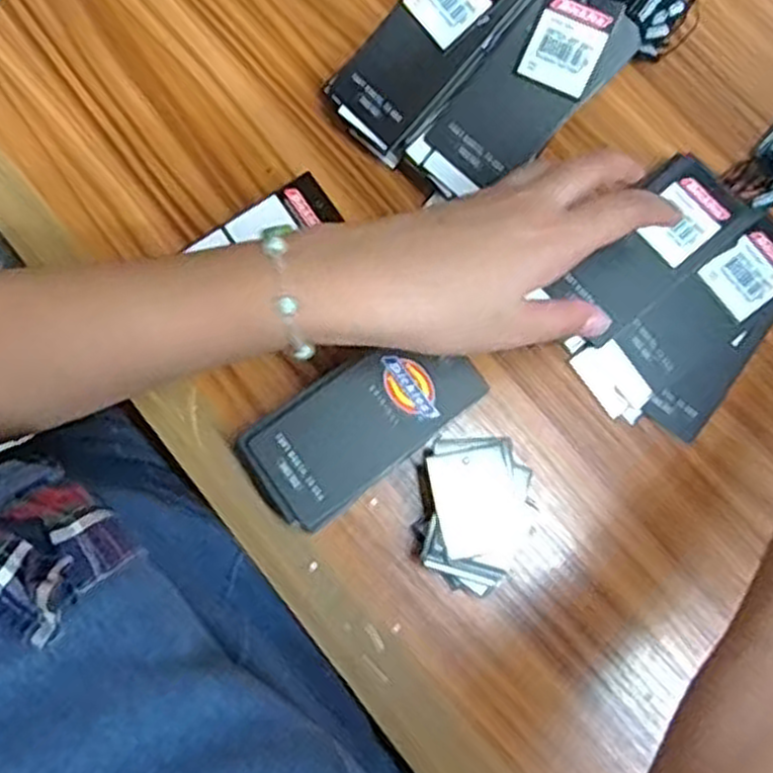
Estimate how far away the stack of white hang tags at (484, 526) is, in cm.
39.6
